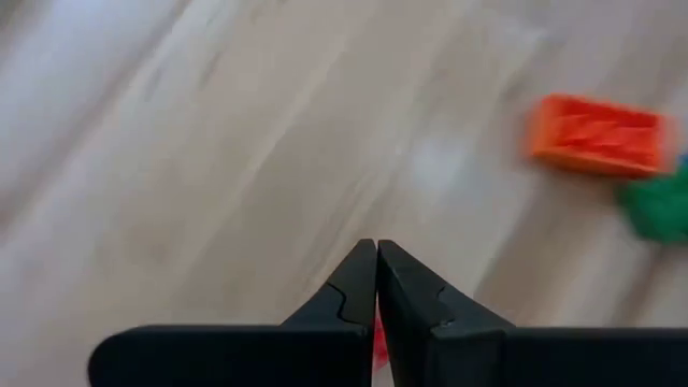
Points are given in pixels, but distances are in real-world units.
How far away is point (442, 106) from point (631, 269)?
13.8 centimetres

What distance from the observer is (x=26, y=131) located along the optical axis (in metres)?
0.180

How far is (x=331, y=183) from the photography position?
0.186 m

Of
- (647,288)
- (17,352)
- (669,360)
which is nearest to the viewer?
(669,360)

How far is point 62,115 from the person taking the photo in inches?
7.16

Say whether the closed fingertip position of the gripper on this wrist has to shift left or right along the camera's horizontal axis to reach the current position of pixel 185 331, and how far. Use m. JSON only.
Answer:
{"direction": "left", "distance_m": 0.026}

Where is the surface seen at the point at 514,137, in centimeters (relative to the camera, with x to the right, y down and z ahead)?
(9.4, -3.3, 19.4)

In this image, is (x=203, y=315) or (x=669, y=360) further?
(x=203, y=315)

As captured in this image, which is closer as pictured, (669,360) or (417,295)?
(669,360)

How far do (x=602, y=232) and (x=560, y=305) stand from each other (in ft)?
0.156

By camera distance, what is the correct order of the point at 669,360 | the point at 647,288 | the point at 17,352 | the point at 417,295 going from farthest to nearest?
the point at 647,288 > the point at 17,352 > the point at 417,295 > the point at 669,360

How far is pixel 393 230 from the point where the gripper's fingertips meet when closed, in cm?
7.7

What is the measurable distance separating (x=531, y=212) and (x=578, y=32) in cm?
11.2

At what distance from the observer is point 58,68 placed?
0.184 meters

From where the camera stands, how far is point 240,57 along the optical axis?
190mm

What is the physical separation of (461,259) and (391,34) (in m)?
0.131

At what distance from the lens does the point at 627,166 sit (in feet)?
0.572

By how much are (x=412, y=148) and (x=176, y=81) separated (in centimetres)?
13.3

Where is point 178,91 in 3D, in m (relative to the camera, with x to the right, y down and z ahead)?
(-0.090, -0.056, 0.186)

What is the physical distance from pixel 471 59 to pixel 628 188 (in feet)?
0.363

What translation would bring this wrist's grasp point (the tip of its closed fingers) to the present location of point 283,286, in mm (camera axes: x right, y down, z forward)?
(-43, 27, 70)

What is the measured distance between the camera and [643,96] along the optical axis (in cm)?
20.2

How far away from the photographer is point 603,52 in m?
0.203

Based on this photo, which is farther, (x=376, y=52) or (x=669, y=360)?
(x=376, y=52)

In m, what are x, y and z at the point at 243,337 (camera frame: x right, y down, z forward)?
(-0.010, 0.014, 0.035)

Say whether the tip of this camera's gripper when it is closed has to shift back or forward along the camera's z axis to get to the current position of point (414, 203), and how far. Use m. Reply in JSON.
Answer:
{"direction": "forward", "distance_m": 0.078}

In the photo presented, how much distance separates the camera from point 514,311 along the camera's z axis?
184 millimetres
